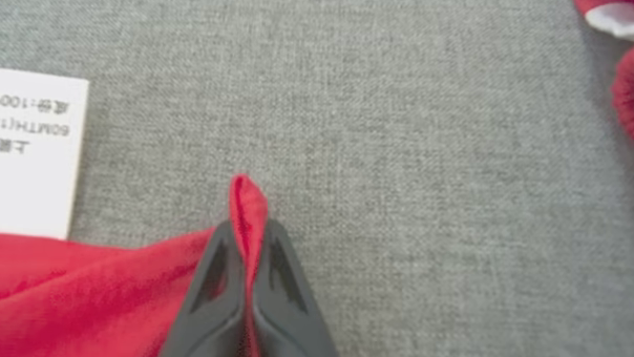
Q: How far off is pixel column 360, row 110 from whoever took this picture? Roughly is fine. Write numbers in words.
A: one hundred thirteen millimetres
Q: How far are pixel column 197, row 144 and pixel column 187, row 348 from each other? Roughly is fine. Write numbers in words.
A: forty-six millimetres
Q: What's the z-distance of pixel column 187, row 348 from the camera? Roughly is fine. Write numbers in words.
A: seventy millimetres
